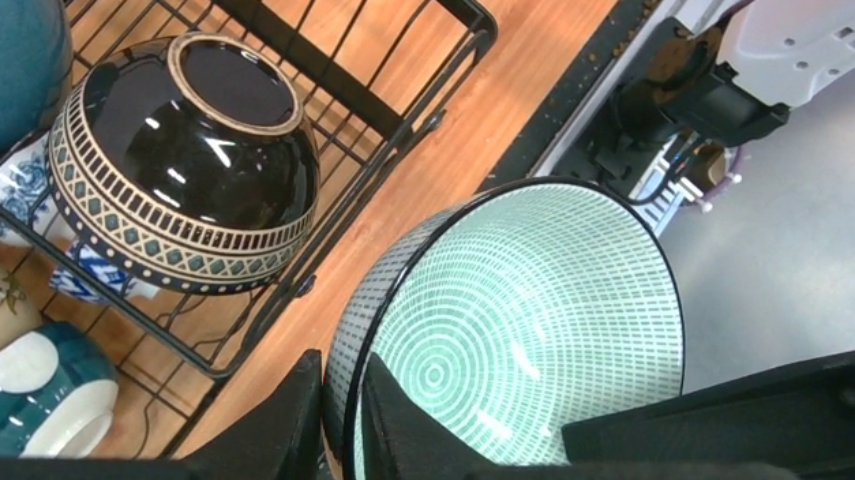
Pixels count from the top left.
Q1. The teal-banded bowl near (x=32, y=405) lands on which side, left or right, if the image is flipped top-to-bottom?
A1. Left

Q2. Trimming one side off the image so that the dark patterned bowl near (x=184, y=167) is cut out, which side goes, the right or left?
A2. Left

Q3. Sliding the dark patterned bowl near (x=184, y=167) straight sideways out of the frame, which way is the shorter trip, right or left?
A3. Left

